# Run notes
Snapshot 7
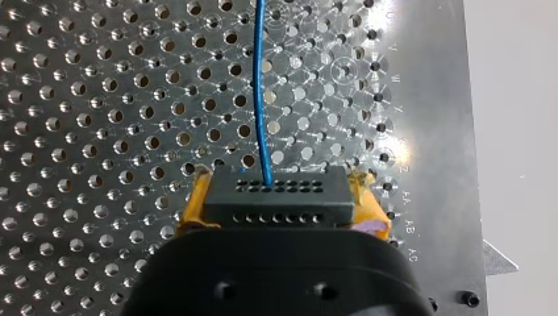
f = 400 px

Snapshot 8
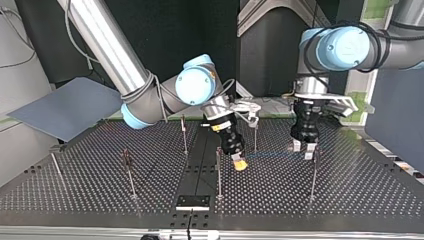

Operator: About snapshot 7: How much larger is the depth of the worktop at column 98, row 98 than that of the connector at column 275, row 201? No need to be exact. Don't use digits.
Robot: sixteen centimetres
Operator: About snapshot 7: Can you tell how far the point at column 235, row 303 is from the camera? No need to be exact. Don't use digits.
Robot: seven centimetres
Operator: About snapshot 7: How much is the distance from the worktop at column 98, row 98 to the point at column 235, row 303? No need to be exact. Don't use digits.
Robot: twenty-four centimetres
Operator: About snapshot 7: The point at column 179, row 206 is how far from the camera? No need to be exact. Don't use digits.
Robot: twenty-eight centimetres
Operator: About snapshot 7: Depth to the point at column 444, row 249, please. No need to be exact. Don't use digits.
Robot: twenty-eight centimetres
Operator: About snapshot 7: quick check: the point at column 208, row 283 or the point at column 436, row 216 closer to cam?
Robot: the point at column 208, row 283
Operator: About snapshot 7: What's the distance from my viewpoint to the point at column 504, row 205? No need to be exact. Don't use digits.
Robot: twenty-nine centimetres
